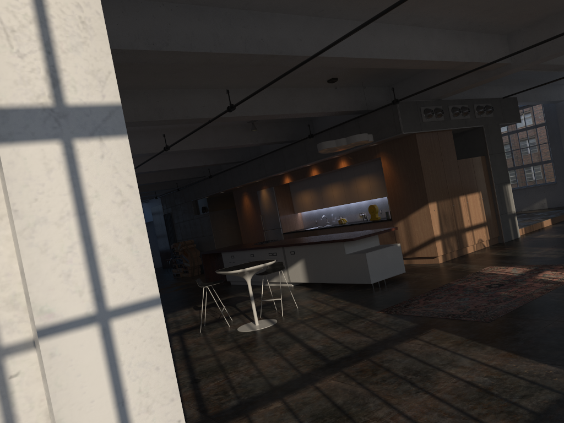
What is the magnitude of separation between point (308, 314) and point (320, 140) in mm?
5191

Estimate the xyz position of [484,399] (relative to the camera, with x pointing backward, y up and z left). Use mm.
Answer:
(-3607, -1308, -1345)

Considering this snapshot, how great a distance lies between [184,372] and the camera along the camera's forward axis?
19.0 feet

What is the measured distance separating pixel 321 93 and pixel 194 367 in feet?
20.0

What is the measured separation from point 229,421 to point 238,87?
615 cm

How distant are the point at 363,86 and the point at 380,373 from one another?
7.32 meters

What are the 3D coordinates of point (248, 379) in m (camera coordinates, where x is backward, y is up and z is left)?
(-5.07, -1.64, 0.57)

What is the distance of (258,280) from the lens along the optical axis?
11819mm

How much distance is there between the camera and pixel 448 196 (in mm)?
10316

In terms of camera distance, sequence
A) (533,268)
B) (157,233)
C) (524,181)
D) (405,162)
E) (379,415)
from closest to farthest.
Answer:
(379,415) → (533,268) → (405,162) → (524,181) → (157,233)

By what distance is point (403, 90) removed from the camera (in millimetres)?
10657

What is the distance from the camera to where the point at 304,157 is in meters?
12.2

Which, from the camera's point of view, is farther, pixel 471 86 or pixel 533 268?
pixel 471 86

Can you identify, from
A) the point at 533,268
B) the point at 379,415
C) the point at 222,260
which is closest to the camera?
the point at 379,415

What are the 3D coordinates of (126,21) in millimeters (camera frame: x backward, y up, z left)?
(-4726, 1942, 1706)

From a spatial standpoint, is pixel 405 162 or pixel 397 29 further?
pixel 405 162

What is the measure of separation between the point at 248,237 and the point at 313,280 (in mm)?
6554

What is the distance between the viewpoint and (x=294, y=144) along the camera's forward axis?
12402mm

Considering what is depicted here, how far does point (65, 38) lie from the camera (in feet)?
5.45

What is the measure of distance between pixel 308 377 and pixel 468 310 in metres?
2.40

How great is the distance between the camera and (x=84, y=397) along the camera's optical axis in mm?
1596

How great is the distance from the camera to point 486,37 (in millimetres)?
8257

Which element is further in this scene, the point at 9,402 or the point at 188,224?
the point at 188,224
